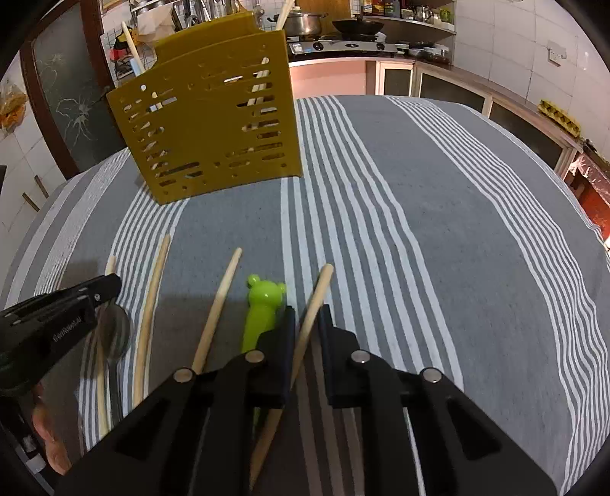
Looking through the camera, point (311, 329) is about 11.9 cm away.
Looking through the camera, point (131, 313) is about 13.2 cm away.
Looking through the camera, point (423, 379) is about 6.3 cm away.
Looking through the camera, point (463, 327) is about 10.8 cm away.
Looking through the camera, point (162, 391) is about 5.5 cm away.
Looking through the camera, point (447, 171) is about 19.1 cm away.
